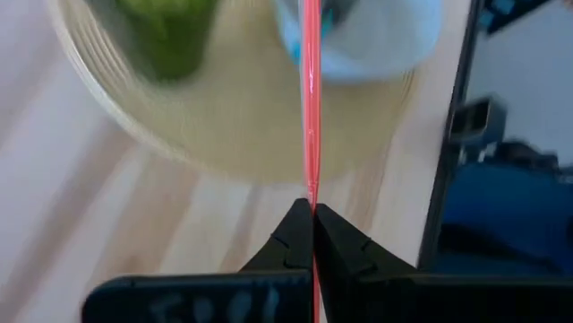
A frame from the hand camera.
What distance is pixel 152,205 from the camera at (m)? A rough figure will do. About 0.24 metres
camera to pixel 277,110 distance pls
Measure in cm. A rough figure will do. About 28 centimetres
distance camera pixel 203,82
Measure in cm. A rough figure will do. About 26 centimetres
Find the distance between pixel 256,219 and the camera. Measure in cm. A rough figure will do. About 27 centimetres
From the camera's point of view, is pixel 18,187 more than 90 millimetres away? Yes
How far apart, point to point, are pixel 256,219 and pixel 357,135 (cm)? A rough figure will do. About 14 centimetres
